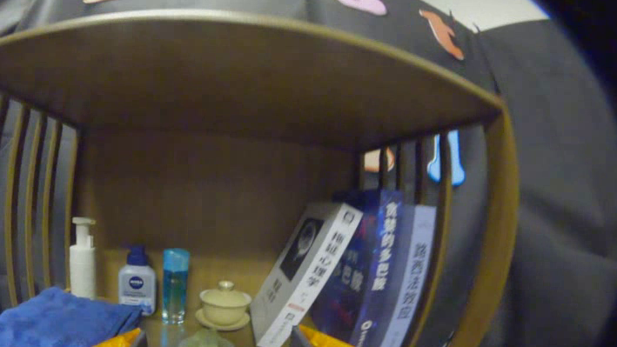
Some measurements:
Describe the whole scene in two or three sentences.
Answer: A brown wooden shelf unit with slatted sides holds a blue cloth, several bottles, a lidded teacup on a saucer and a group of leaning books. Dark fabric hangs around the shelf, with a few colourful shapes on it. The orange-yellow tips of a gripper show at the bottom edge.
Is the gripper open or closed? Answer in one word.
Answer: Open
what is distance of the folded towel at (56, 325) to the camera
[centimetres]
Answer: 16.6 cm or so.
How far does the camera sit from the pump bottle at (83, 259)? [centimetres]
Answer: About 31.1 cm from the camera.
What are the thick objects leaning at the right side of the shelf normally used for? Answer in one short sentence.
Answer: They are books, which are used for reading.
